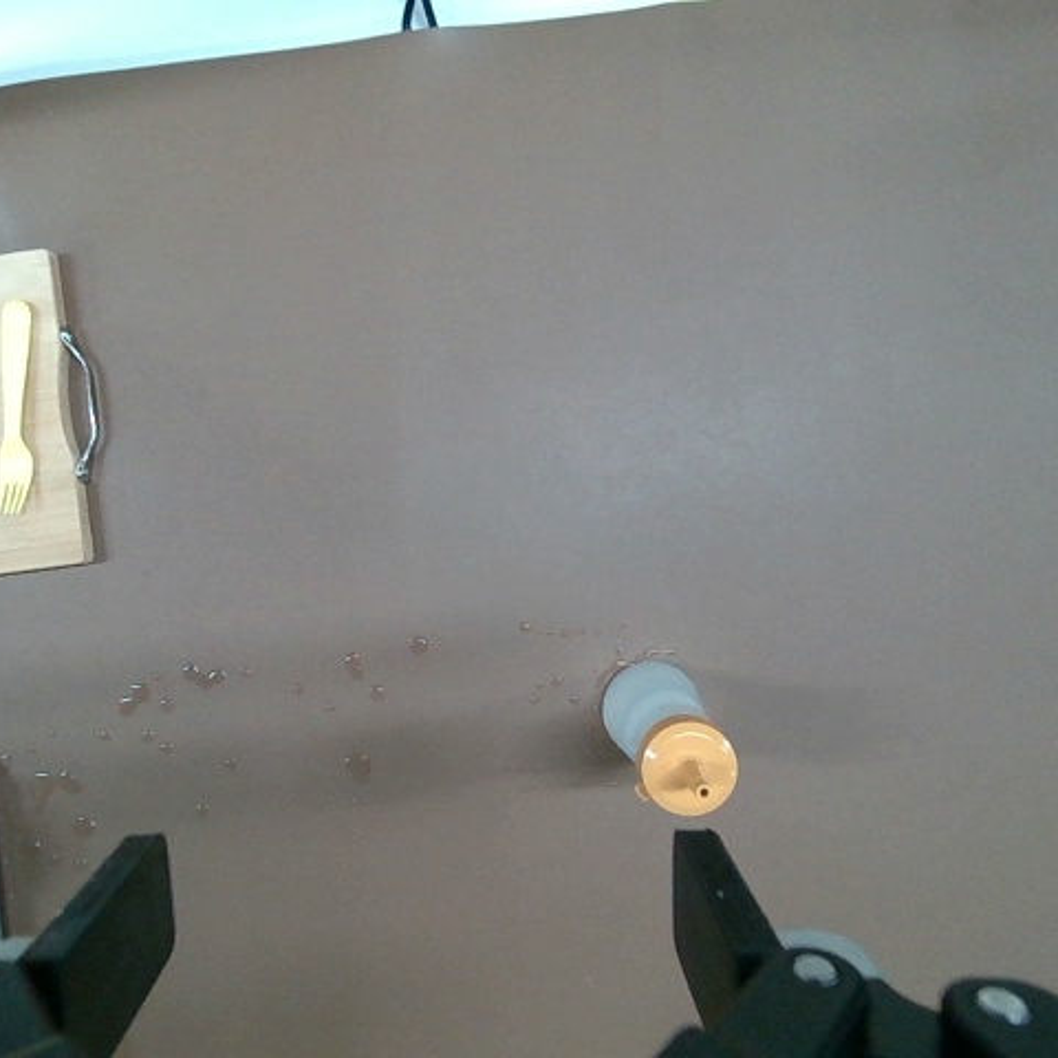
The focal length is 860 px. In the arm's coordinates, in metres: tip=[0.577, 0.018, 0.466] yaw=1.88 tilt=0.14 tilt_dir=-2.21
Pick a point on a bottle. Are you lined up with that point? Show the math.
Bottle: at (664, 739)
Spot straight below the gripper: (515, 611)
Error right in the image: about 0.086 m
Error up in the image: about -0.055 m
Image right, in the arm's axes = (cos(yaw), sin(yaw)) = (cos(1.88), sin(1.88)) = (-0.304, 0.953)
Image up, in the arm's axes = (-sin(yaw), cos(yaw)) = (-0.953, -0.304)
Move = error right * image right + error up * image up = 0.086 * (-0.304, 0.953) + (-0.055) * (-0.953, -0.304) = (0.026, 0.099) m
Target = tip + move = (0.577, 0.018) + (0.026, 0.099) = (0.603, 0.117) m
Length of the move = sqrt(0.026^2 + 0.099^2) = 0.102 m
Lined up (within 0.02 m)? 0.102 >= 0.02, so no
